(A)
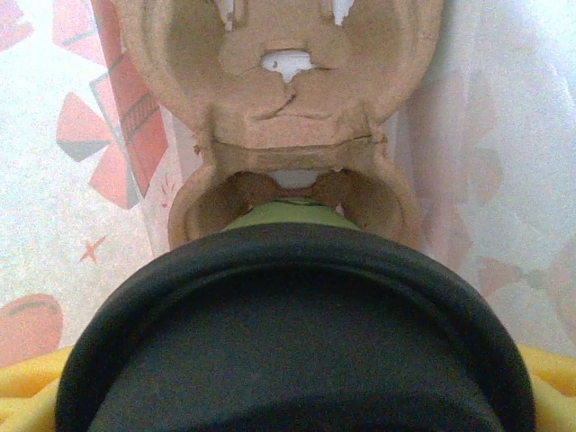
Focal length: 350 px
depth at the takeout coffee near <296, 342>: 0.05 metres
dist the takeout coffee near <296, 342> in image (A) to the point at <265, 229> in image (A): 0.02 metres
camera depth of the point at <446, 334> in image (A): 0.07 metres
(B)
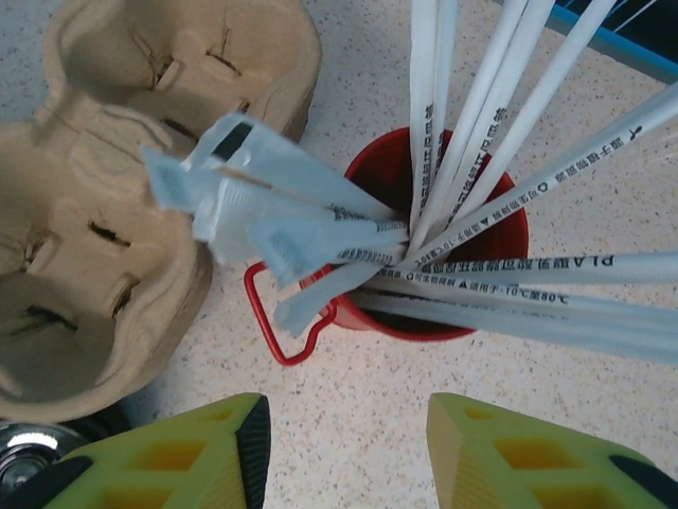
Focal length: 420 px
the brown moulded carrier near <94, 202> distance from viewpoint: 0.18 metres
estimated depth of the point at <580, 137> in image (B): 0.35 metres
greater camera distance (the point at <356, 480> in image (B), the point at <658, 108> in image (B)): The point at <356, 480> in image (B)
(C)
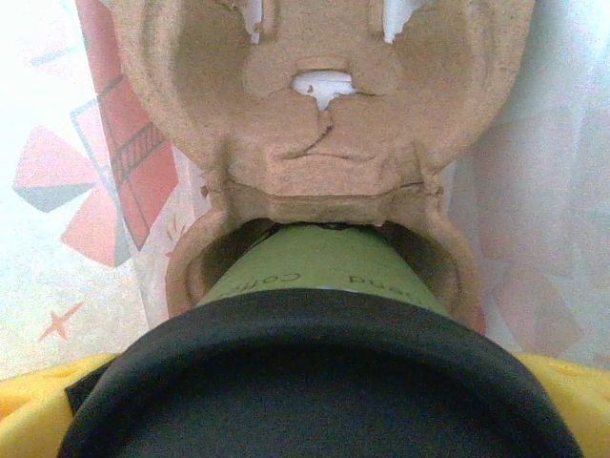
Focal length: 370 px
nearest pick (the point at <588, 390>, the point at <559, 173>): The point at <588, 390>
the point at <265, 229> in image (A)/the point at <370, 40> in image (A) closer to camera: The point at <265, 229> in image (A)
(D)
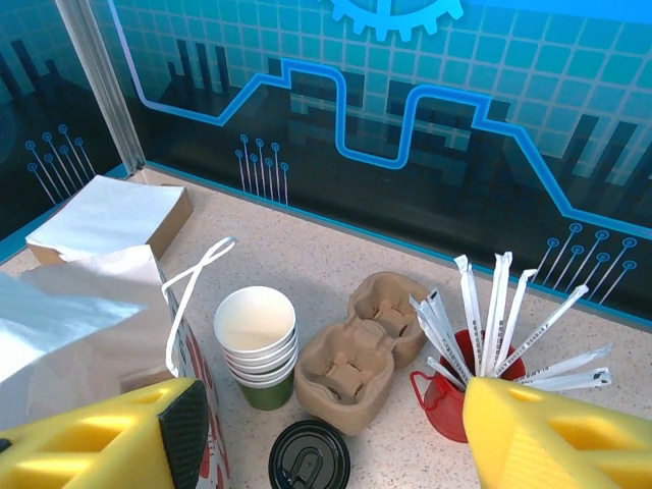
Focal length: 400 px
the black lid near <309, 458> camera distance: 0.45 metres
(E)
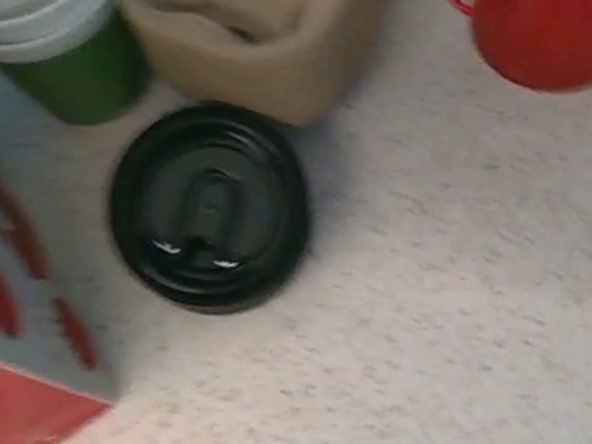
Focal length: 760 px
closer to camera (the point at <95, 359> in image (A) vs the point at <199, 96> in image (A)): The point at <95, 359> in image (A)
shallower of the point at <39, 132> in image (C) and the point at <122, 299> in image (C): The point at <39, 132> in image (C)
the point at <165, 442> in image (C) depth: 0.06 metres
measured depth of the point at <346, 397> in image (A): 0.05 metres
